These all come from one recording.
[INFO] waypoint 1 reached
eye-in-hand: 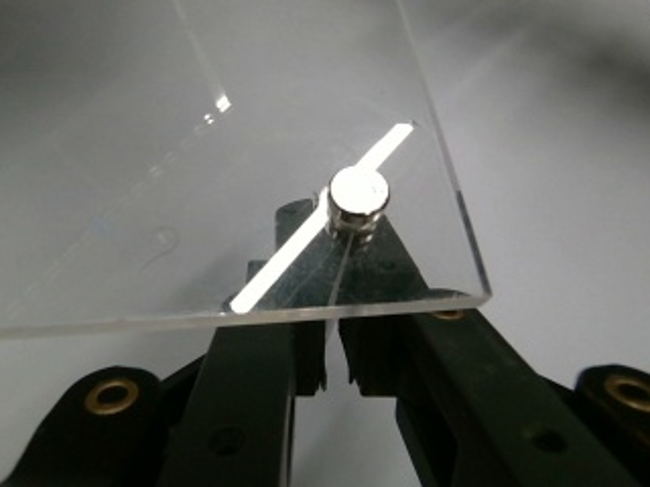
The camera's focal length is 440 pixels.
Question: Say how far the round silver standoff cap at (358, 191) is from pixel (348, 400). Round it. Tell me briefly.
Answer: 0.06 m

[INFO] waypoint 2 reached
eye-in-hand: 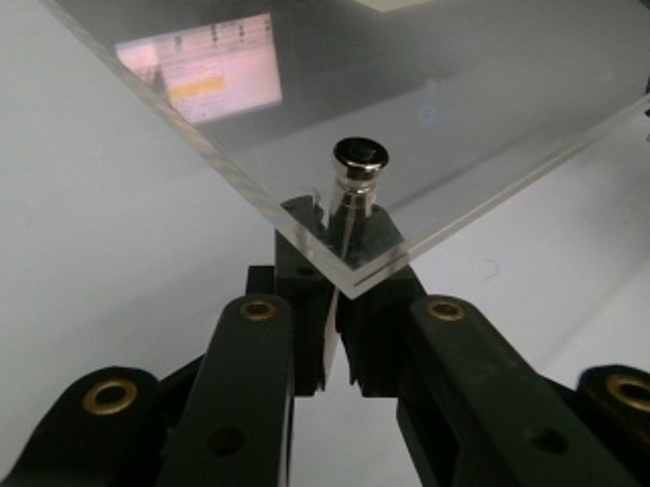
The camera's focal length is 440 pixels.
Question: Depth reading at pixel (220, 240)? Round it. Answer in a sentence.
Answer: The depth is 0.16 m.

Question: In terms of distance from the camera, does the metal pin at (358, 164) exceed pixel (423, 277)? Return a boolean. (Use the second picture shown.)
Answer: false

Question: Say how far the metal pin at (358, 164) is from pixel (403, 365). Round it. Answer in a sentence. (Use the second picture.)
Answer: They're about 0.04 m apart.

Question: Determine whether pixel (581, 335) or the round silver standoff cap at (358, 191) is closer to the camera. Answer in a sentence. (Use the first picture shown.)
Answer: Pretty sure it's the round silver standoff cap at (358, 191).

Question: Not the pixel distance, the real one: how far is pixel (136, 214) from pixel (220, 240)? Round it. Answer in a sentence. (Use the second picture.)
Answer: It's about 0.03 m.

